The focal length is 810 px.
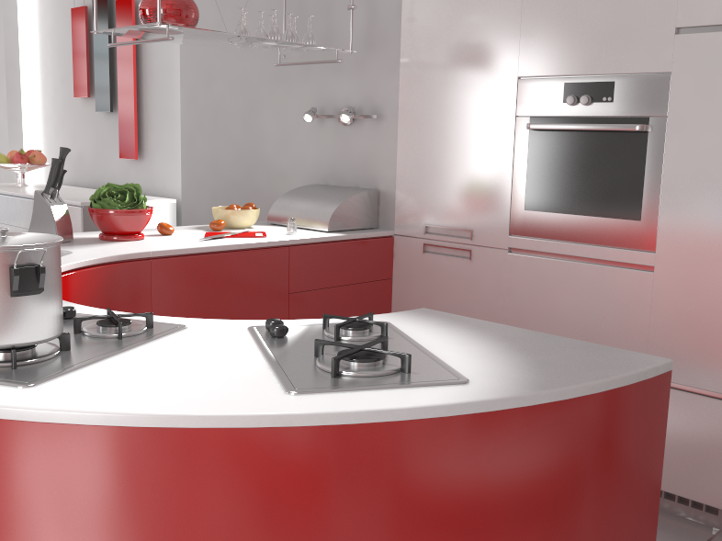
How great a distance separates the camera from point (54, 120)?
20.2ft

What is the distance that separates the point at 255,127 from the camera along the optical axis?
4.18m

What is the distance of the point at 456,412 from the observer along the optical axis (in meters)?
1.21

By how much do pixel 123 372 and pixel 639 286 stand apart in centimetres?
199

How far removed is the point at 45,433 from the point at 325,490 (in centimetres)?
40

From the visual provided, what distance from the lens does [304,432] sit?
45.4 inches

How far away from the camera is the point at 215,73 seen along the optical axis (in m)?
4.37

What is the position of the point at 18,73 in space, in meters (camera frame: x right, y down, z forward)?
(-2.57, -1.48, 6.25)

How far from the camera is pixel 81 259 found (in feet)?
8.22

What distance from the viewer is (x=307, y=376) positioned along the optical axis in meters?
1.31

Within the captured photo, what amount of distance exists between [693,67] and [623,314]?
858mm

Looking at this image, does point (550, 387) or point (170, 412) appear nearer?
point (170, 412)

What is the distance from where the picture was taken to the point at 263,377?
1.32 m

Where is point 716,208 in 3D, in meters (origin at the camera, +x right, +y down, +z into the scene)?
(1.14, -0.20, 2.58)

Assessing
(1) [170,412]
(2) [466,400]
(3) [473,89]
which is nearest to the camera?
(1) [170,412]

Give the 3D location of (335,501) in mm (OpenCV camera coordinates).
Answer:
(-37, 335, 1180)

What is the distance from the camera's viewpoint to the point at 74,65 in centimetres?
574

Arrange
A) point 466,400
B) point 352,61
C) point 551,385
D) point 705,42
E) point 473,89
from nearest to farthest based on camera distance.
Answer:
point 466,400, point 551,385, point 705,42, point 473,89, point 352,61

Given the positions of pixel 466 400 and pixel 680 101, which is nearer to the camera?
pixel 466 400

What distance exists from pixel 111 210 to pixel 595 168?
172 cm

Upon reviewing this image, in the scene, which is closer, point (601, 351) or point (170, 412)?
point (170, 412)

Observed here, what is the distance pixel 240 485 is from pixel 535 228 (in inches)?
84.1

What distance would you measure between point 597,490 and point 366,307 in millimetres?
2176
